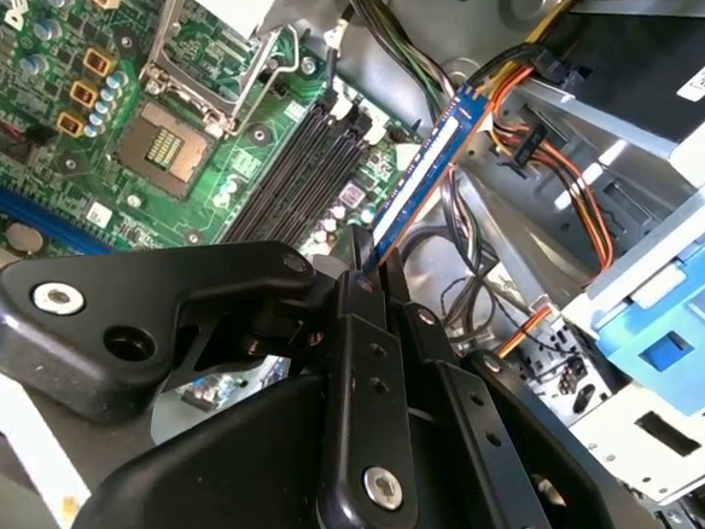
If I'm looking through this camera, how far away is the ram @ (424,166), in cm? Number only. 13.7
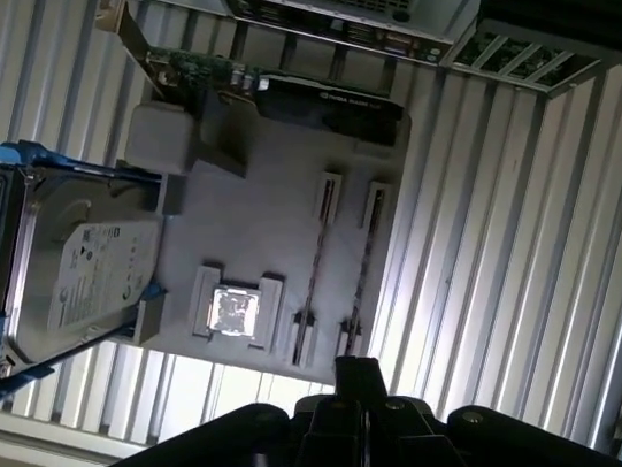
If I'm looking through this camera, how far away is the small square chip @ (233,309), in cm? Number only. 33.9
